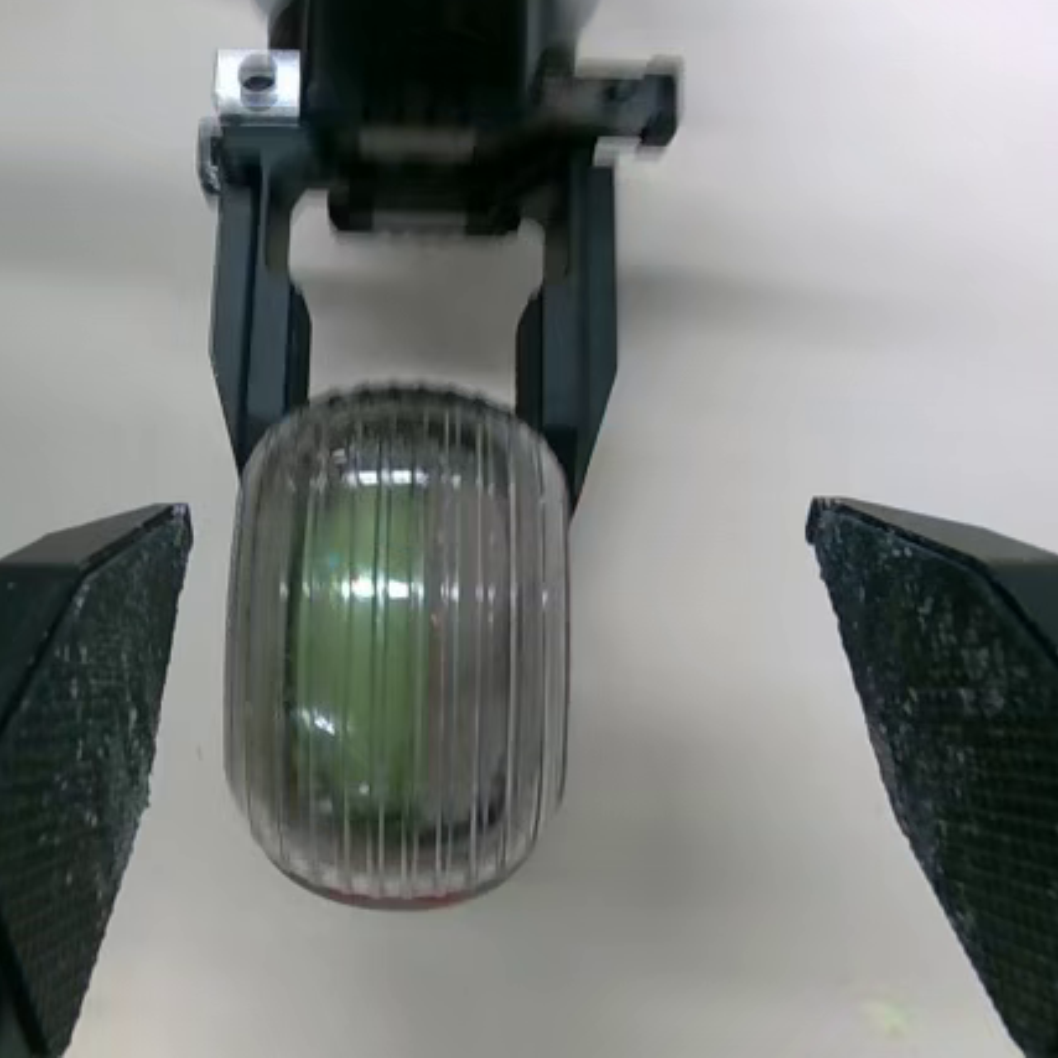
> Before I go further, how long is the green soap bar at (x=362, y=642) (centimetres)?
4.3 cm.
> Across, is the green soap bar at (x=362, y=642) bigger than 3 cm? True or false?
False.
